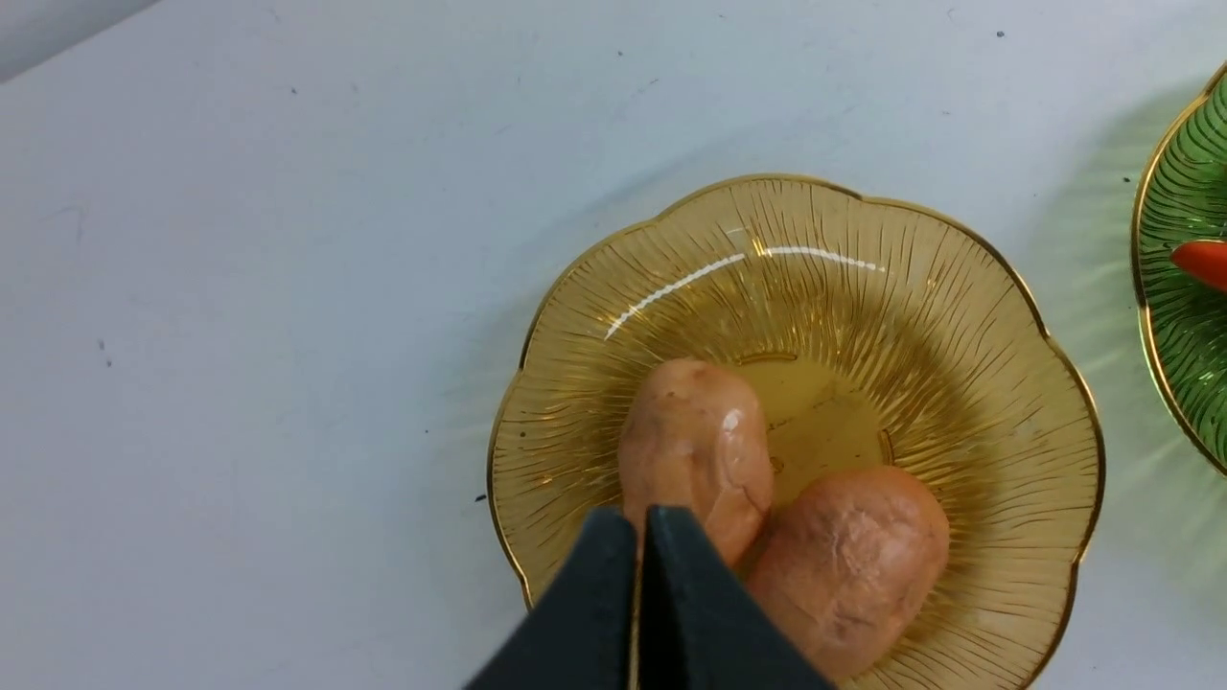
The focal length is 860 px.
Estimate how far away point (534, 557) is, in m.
0.377
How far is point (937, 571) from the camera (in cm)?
33.5
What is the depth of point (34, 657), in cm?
44.8
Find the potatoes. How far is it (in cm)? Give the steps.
Location: (694, 456)
Opposite edges: (621, 433), (772, 481)
Apparent size = sqrt((772 - 621)^2 + (481 - 433)^2) = 158 px
Real size: about 6.5 cm
Depth = focal length * real size / apparent size = 860 * 6.5 / 158 = 35.4 cm
